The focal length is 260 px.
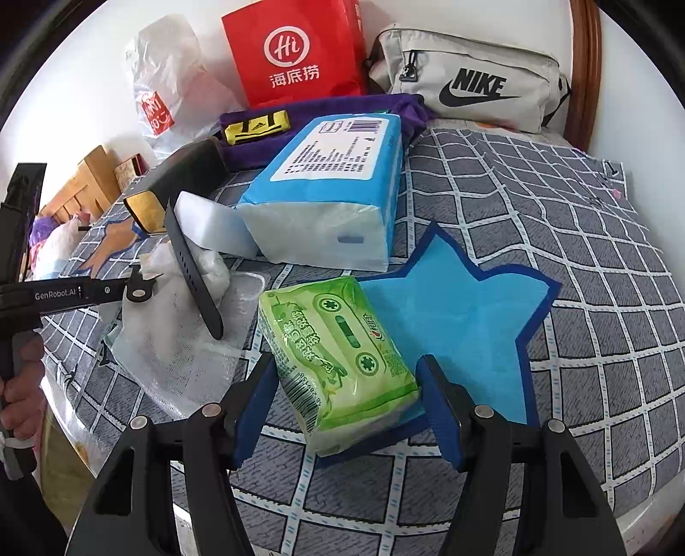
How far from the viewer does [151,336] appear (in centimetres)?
13.7

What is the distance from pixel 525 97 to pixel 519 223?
1.102 feet

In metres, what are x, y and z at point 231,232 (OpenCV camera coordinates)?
(-0.076, -0.039, 0.157)

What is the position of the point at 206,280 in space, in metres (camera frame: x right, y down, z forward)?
(-0.089, -0.007, 0.150)

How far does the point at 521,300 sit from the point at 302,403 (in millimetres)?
129

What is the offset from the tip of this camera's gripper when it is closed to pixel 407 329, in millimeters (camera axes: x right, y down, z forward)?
(30, -16, 8)

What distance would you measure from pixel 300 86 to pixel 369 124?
30.5 cm

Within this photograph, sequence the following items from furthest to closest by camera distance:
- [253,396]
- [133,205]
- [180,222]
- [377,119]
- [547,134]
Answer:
[547,134]
[133,205]
[377,119]
[180,222]
[253,396]

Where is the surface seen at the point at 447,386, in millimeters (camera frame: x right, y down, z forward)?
(36, 35, 87)

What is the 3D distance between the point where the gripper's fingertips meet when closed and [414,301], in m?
0.051

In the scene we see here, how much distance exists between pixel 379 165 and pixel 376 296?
7.9 cm

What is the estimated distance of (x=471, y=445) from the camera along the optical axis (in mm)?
61

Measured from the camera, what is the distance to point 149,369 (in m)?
0.132

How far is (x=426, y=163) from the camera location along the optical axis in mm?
246

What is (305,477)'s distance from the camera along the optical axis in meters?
0.098

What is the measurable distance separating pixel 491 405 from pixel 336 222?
0.405 feet

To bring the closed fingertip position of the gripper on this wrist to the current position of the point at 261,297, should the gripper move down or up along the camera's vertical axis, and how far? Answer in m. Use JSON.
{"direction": "up", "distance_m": 0.033}

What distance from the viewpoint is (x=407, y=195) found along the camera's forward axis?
0.210 meters

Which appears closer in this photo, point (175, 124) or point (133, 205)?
point (133, 205)

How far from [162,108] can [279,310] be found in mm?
525

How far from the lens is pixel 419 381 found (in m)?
0.105

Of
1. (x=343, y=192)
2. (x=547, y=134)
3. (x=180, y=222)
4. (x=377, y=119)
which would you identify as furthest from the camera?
(x=547, y=134)

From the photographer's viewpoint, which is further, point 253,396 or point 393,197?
point 393,197

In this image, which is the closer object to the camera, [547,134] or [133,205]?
[133,205]

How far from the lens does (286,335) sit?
105mm

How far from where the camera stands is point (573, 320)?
4.64 inches

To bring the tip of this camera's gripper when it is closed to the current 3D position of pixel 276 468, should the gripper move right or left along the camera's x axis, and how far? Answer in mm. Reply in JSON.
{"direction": "left", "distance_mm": 36}
